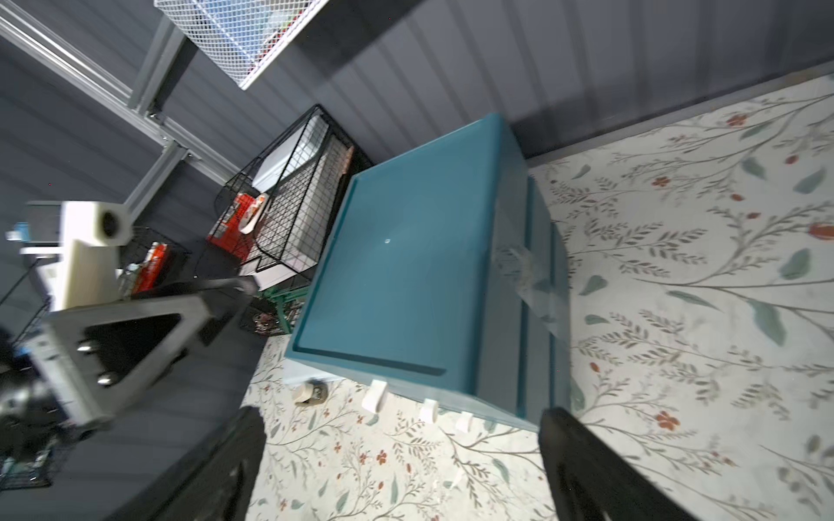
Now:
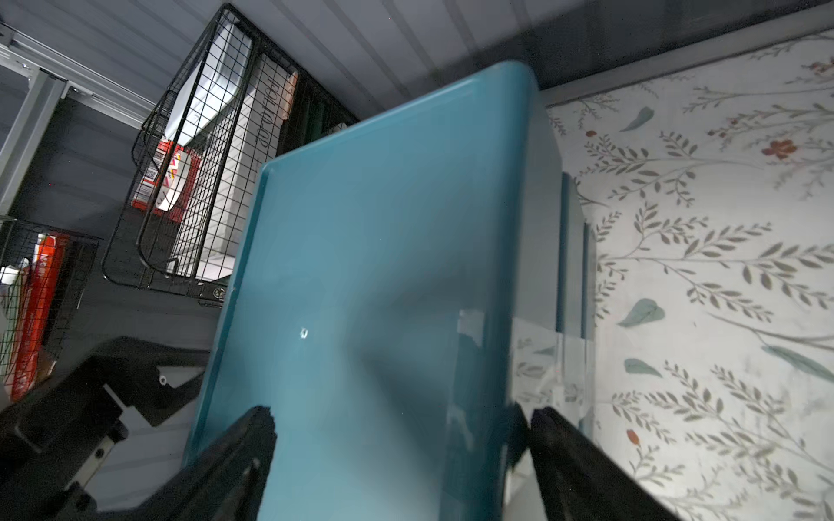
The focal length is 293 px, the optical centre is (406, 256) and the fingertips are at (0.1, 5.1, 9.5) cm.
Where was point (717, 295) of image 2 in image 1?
[637, 266]
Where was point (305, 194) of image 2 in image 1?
[379, 186]
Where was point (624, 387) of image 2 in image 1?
[586, 334]
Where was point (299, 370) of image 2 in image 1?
[379, 256]
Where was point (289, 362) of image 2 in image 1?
[374, 258]
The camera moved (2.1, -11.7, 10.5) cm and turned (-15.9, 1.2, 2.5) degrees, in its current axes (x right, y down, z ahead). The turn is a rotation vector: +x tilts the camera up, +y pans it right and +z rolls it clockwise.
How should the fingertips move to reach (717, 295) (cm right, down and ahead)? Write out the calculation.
In image 1: (637, 266)
Lens distortion: small
Without the rotation = (637, 266) rotated by (15.9, -1.2, -2.5) degrees = (633, 173)
Disparity in y = 173 - 295 = -122 px
Pixels from centre = 173 - 256 = -83 px
Depth = (focal length · move down - pixels from centre · move ahead) / disparity = (293 · (-11.7) - (-83) · 10.5) / (-122) = (-3428.1 - (-871.5)) / (-122) = -2556.6 / (-122) = 21.0 cm
Right of the camera ≈ 22.4 cm
Down from the camera ≈ 2.6 cm
Offset = (right, down, depth) - fingertips = (22.4, 2.6, 21.0) - (0.1, 5.1, 9.5) = (22.3, -2.5, 11.5) cm
Between the fingers? no
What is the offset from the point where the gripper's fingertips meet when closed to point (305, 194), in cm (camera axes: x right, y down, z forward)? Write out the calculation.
In image 1: (379, 186)
Lens distortion: small
Without the rotation = (379, 186) rotated by (15.9, -1.2, -2.5) degrees = (364, 93)
Disparity in y = 93 - 194 = -101 px
Pixels from centre = 93 - 256 = -163 px
Depth = (focal length · move down - pixels from centre · move ahead) / disparity = (293 · (-11.7) - (-163) · 10.5) / (-101) = (-3428.1 - (-1711.5)) / (-101) = -1716.6 / (-101) = 17.0 cm
Right of the camera ≈ -5.8 cm
Down from the camera ≈ -3.4 cm
Offset = (right, down, depth) - fingertips = (-5.8, -3.4, 17.0) - (0.1, 5.1, 9.5) = (-5.9, -8.5, 7.5) cm
Between the fingers? no
